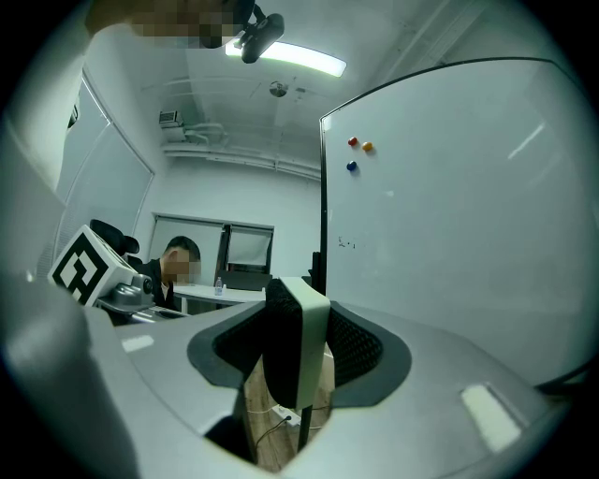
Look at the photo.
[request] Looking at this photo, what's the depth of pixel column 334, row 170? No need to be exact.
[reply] Estimated at 40 centimetres.
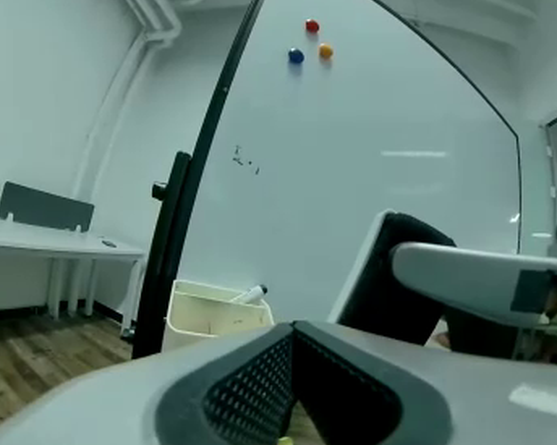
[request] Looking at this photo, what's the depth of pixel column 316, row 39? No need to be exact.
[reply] Estimated at 39 centimetres.
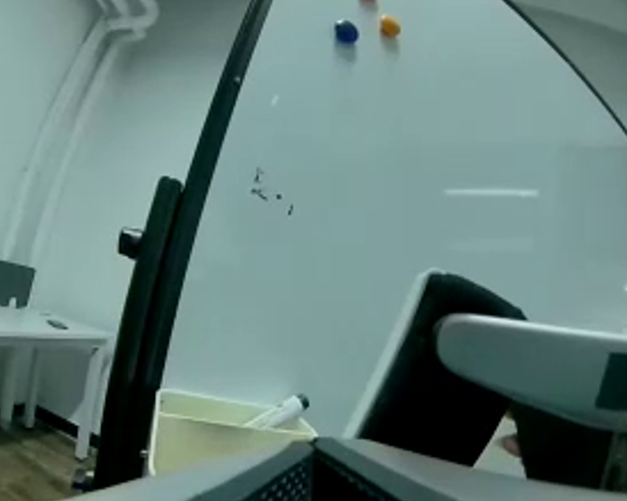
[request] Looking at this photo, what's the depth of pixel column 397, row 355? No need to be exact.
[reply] Estimated at 14 centimetres.
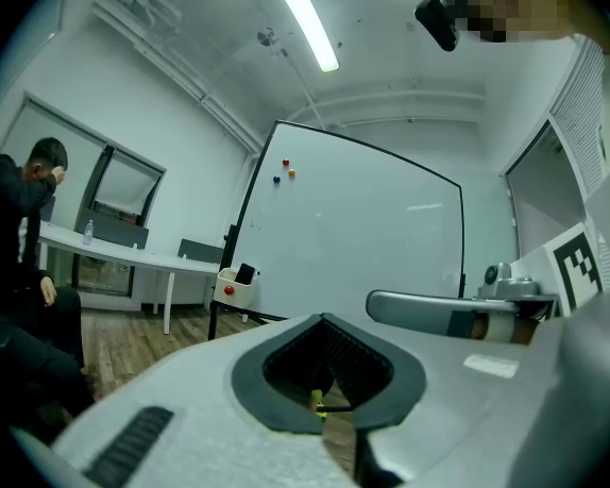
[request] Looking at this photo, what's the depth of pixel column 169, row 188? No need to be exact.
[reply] Estimated at 168 centimetres.
